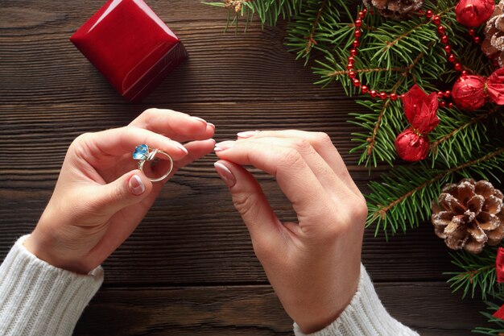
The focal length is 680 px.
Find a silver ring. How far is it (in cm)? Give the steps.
Pixel: (150, 156)
Opposite edges: (135, 147), (169, 173)
Apparent span = √((169 − 135)² + (173 − 147)²) = 43 px
True span ≈ 3.1 cm
Depth = focal length × true span ÷ apparent span = 680 × 3.1 ÷ 43 = 49.0 cm
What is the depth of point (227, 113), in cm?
60.0
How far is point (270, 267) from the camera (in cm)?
50.3
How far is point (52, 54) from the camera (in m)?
0.611
